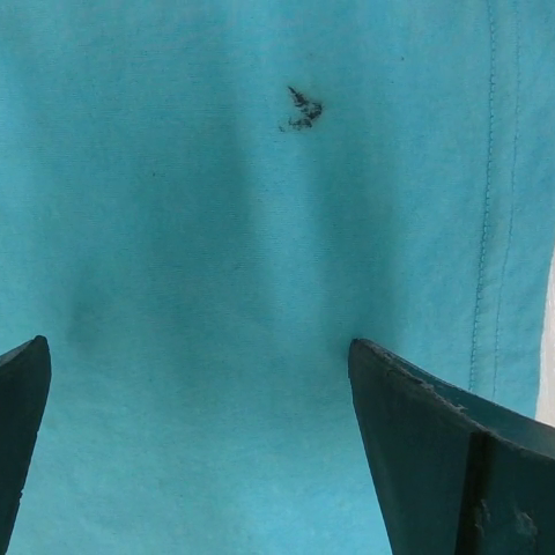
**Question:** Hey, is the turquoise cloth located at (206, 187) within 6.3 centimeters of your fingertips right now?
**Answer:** Yes.

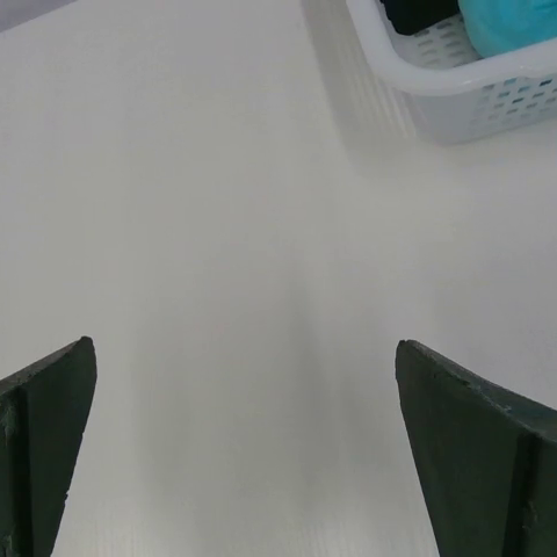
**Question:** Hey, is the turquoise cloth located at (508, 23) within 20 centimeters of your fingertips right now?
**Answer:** No.

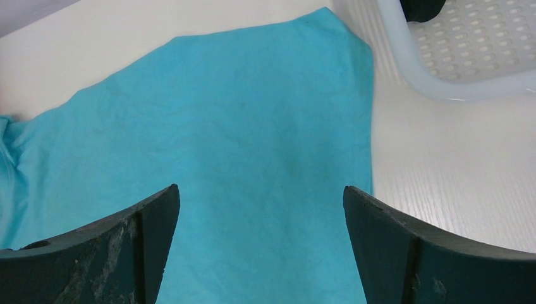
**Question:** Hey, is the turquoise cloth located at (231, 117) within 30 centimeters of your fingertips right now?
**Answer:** Yes.

